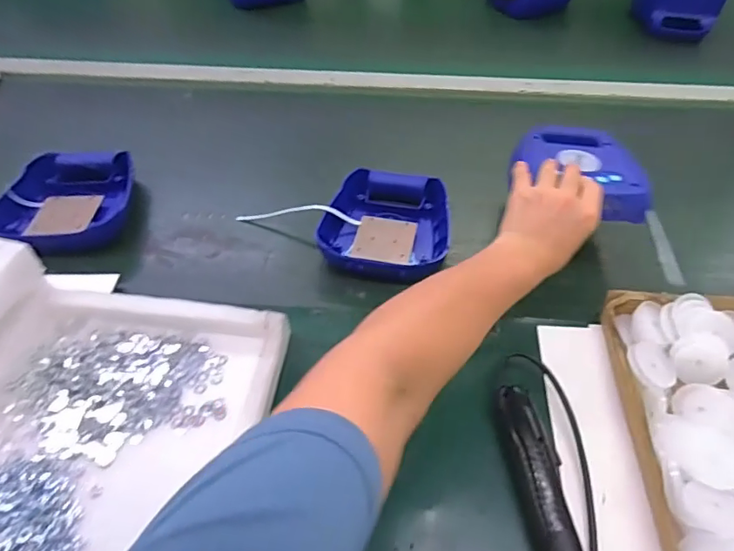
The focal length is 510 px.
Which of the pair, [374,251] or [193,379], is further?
[374,251]

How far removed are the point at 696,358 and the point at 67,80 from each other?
3.648ft

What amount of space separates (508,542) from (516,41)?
122.7 cm

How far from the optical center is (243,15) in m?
1.244

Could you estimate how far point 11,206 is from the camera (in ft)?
2.383

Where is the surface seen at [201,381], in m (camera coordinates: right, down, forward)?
(-0.167, 0.108, 0.548)

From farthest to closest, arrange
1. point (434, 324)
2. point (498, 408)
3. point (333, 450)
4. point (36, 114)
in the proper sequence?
point (36, 114)
point (498, 408)
point (434, 324)
point (333, 450)

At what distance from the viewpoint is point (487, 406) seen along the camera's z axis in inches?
21.63

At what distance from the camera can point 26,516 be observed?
0.464 meters

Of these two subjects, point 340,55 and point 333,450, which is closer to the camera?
point 333,450

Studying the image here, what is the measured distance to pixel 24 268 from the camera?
0.565m

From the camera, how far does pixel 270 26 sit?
1264 millimetres

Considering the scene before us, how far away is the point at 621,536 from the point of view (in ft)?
1.498

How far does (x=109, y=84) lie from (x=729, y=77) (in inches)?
52.44

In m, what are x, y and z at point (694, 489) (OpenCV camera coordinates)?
(0.294, 0.191, 0.451)

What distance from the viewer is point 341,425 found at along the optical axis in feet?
0.972

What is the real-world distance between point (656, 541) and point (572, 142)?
454mm

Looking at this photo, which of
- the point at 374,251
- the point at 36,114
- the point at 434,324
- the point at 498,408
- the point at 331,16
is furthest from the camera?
the point at 331,16

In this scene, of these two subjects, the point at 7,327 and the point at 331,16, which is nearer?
the point at 7,327

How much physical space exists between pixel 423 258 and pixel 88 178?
0.516 metres

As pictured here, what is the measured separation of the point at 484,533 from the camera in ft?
1.517

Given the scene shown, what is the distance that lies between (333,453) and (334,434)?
0.011 m

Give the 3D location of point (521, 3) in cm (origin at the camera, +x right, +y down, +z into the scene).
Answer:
(33.7, -59.1, 106.5)
